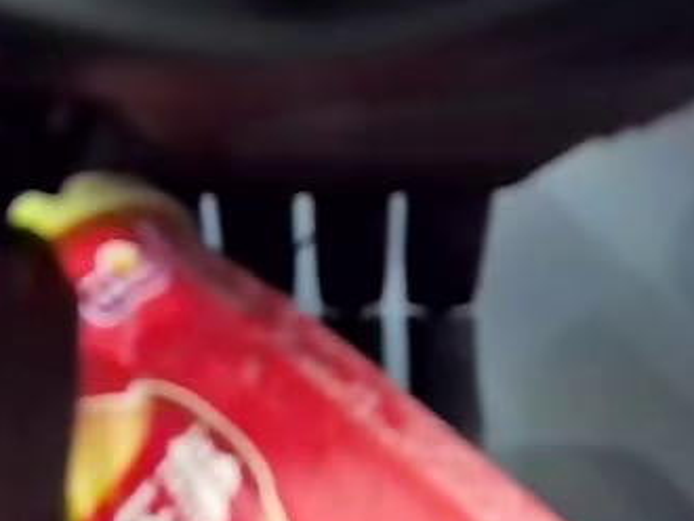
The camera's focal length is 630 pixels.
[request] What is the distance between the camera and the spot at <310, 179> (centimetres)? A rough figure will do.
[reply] 8 cm
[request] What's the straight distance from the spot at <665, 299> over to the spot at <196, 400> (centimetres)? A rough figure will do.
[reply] 27 cm
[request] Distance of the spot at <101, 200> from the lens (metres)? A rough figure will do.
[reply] 0.08 m
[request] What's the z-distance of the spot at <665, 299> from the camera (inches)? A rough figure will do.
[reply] 11 in
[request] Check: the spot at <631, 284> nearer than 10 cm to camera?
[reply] No
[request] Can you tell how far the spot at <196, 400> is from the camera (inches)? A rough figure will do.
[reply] 3 in
